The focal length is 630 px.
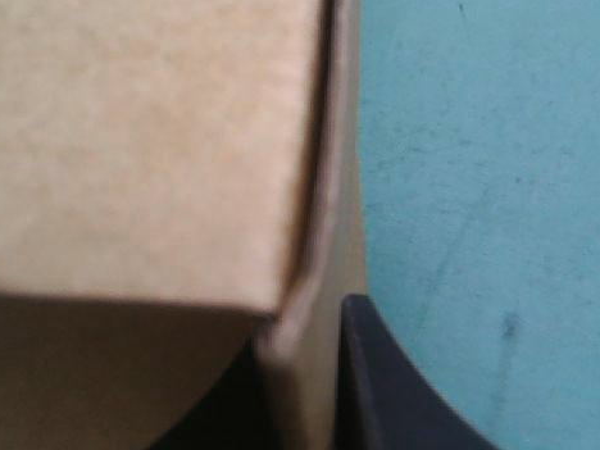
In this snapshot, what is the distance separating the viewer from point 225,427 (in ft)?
0.255

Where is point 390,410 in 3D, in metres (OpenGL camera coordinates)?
(0.011, -0.023, -0.082)

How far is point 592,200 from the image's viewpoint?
0.814ft

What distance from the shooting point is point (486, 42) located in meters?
0.276

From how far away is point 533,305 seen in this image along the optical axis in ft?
0.786

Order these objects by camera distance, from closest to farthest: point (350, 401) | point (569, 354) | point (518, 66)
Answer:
point (350, 401) < point (569, 354) < point (518, 66)

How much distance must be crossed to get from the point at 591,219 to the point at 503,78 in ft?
0.231

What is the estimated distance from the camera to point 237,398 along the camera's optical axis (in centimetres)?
8.5

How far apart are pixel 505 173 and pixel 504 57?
0.056 meters

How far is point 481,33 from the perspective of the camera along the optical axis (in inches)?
10.95

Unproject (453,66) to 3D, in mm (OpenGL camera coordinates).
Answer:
(68, 70, -275)

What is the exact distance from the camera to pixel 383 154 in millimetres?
268

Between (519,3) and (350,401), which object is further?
(519,3)

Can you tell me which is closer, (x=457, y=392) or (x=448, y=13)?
(x=457, y=392)

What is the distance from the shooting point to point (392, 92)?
0.276m

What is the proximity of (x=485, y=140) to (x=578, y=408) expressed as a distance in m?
0.107

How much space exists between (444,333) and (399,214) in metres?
0.050

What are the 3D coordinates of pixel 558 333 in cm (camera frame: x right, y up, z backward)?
(9.5, -4.0, -23.5)

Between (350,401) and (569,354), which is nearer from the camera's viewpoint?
(350,401)

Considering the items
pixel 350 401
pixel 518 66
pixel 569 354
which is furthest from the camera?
pixel 518 66

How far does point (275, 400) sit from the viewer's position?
3.16 inches

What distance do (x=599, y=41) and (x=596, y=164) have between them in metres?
0.058

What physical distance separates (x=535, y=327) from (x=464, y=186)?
6.0cm
